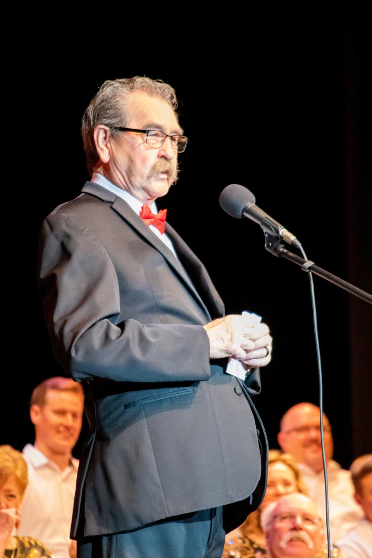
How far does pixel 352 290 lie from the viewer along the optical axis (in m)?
2.88

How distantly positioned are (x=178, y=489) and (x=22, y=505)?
4.21 m

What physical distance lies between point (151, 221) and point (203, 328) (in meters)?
0.61

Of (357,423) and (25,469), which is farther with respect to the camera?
(357,423)

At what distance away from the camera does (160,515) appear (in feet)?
8.49

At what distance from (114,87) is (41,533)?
144 inches

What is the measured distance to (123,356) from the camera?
2.61 meters

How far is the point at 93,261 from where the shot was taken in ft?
9.30

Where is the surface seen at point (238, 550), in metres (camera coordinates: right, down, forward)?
(0.27, 1.40, 6.77)

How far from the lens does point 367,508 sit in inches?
286

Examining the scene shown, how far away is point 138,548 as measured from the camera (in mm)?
2654

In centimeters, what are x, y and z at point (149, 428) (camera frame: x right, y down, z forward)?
(-8, 31, 271)

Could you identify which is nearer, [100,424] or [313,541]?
[100,424]

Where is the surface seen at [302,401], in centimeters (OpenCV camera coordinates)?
(75, 79, 852)

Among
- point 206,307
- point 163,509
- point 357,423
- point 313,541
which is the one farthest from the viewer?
point 357,423

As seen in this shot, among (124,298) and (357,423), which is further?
(357,423)

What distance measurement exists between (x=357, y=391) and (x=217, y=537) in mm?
5202

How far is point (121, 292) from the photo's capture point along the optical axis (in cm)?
292

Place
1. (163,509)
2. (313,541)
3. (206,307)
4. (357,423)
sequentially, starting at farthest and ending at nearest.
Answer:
(357,423) > (313,541) > (206,307) > (163,509)

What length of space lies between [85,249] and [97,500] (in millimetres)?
545

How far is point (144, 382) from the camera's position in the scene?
272 cm

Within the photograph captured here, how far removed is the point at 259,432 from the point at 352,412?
5079mm

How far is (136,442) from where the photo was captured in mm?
2691
